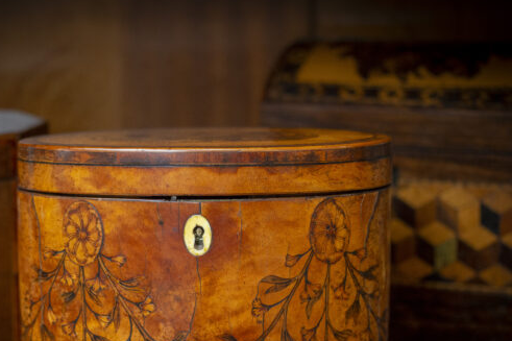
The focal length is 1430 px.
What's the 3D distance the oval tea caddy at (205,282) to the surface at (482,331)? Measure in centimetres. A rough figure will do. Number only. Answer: 19
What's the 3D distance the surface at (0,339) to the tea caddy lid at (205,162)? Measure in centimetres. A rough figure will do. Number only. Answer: 18
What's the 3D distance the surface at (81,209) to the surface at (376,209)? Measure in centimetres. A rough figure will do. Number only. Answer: 12
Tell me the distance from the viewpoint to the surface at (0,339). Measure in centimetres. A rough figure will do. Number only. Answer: 69
